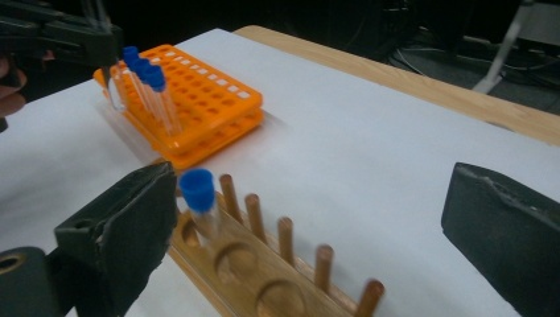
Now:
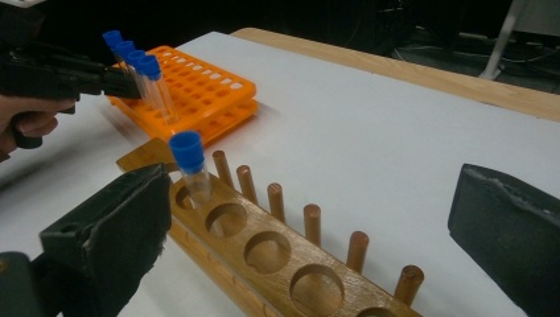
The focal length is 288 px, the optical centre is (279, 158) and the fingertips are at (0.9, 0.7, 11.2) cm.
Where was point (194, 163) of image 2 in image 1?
[204, 204]
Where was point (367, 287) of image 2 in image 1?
out of view
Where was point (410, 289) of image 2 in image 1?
out of view
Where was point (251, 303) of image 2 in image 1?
out of view
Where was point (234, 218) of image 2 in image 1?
[242, 257]
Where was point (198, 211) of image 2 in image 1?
[206, 251]
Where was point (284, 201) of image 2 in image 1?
[294, 234]
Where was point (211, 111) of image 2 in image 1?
[217, 123]
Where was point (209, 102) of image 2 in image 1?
[214, 111]
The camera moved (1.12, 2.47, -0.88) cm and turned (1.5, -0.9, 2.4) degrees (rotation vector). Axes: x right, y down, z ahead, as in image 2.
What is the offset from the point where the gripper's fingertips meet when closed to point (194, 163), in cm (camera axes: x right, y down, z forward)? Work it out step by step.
In image 1: (204, 204)
Lens distortion: small
Without the rotation = (204, 204) rotated by (-1.5, 0.9, -2.4) degrees = (211, 215)
Parallax in y = 215 - 163 = 52 px
Pixels from centre = 215 - 158 = 57 px
Depth = (focal length * move down - pixels from centre * move ahead) / parallax = (288 * 2.47 - 57 * (-0.88)) / 52 = (711.36 - (-50.16)) / 52 = 761.52 / 52 = 14.6 cm
Right of the camera = (x - centre x) * depth / focal length = (194 - 279) * 14.6 / 288 = -4.3 cm
Down from the camera = (y - centre y) * depth / focal length = (163 - 158) * 14.6 / 288 = 0.3 cm
From the fingertips = (right, down, depth) - fingertips = (-4.3, 0.3, 14.6) - (0.9, 0.7, 11.2) = (-5.2, -0.4, 3.4) cm
Between the fingers? no
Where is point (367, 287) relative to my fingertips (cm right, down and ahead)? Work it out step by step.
In image 1: out of view, so can't triangulate
Depth ≈ 12.1 cm
Right of the camera = (x - centre x) * depth / focal length = (367 - 279) * 12.1 / 288 = 3.7 cm
Down from the camera = (y - centre y) * depth / focal length = (287 - 158) * 12.1 / 288 = 5.4 cm
From the fingertips = (right, down, depth) - fingertips = (3.7, 5.4, 12.1) - (0.9, 0.7, 11.2) = (2.8, 4.7, 0.9) cm
Between the fingers? no
